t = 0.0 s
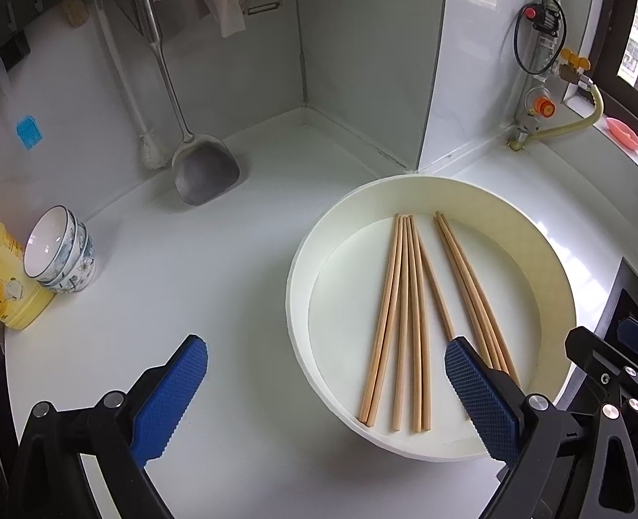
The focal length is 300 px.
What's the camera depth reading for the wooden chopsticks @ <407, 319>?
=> I'd say 0.280 m.
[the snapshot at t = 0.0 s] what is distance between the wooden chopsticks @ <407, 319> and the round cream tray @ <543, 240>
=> My estimate is 0.183 m.
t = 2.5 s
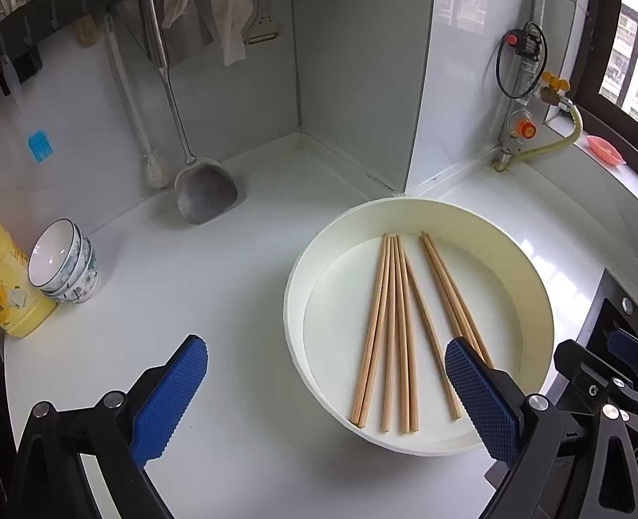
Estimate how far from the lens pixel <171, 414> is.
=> About 0.079 m from the camera.
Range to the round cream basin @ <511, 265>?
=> It's 0.318 m away.
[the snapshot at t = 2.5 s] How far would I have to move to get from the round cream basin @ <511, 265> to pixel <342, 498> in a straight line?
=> Somewhere around 0.331 m.
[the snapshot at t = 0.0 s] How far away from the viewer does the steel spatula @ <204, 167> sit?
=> Its depth is about 0.385 m.
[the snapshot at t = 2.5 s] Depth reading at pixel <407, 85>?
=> Its depth is about 0.301 m.
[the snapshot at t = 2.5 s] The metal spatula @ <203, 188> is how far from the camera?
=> 0.414 m from the camera.
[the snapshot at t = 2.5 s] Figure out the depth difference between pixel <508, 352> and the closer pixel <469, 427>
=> About 0.044 m further away.
